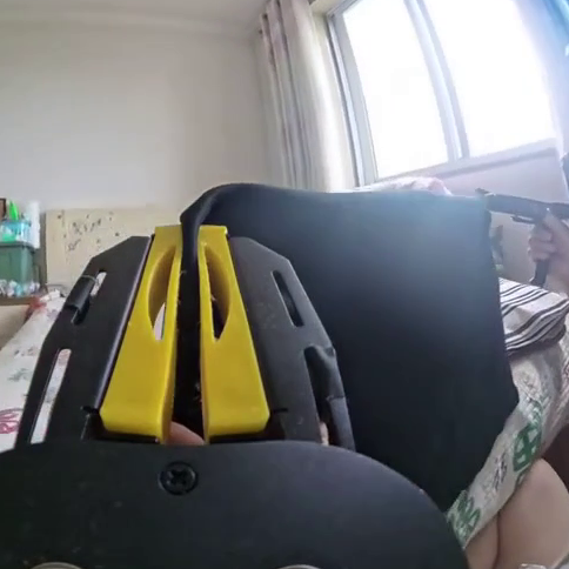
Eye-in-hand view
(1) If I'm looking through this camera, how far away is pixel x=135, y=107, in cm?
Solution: 388.7 cm
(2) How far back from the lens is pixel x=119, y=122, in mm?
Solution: 3798 mm
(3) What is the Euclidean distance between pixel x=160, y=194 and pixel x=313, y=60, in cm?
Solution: 294.8 cm
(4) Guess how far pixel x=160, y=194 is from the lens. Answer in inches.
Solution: 169.0 in
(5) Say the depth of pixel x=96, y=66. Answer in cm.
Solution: 346.9 cm
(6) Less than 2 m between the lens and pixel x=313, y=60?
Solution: nope
